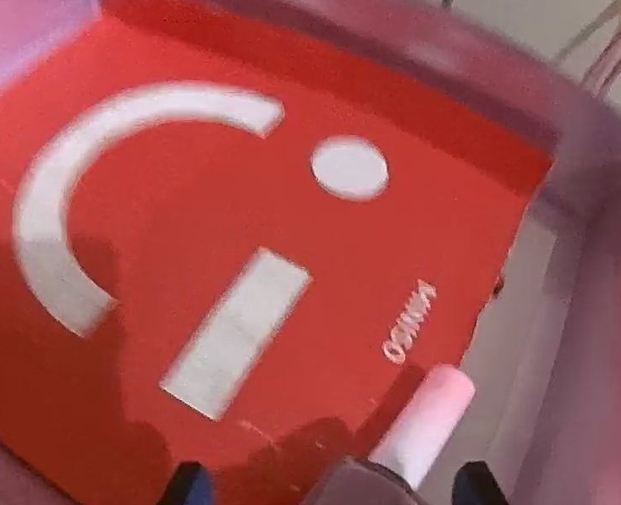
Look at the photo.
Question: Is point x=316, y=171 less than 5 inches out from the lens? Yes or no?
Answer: No

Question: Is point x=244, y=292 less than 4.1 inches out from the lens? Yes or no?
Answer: No

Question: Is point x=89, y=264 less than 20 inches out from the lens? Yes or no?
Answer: Yes

